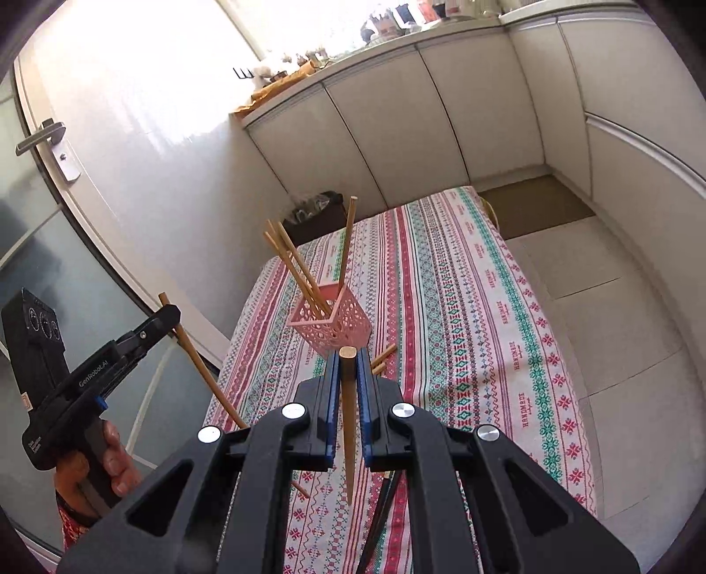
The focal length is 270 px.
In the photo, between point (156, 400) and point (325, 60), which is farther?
point (325, 60)

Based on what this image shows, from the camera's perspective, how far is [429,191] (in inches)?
43.30

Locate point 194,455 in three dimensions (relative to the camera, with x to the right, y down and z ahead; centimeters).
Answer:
(-4.1, 4.4, 5.5)

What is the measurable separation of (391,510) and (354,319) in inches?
9.93

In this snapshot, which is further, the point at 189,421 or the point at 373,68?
the point at 373,68

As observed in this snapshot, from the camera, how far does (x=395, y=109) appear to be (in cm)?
86.8

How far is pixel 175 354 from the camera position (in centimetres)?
44.2

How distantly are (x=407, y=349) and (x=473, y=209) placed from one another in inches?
13.09

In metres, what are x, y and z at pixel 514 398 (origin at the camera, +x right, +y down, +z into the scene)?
(0.180, 0.115, 0.238)

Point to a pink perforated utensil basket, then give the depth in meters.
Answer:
(331,325), 0.329 meters

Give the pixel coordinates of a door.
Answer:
(88, 177)

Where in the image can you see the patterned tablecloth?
[477,318]

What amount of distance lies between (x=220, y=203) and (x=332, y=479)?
0.843m

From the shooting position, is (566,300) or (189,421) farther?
(566,300)

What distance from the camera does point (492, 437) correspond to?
6.2 cm

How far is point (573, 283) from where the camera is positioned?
1.881ft

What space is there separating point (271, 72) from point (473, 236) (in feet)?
5.046

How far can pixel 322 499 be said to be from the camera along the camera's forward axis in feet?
0.826

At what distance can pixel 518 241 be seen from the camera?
78.4 centimetres

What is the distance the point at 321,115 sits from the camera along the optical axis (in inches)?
36.10
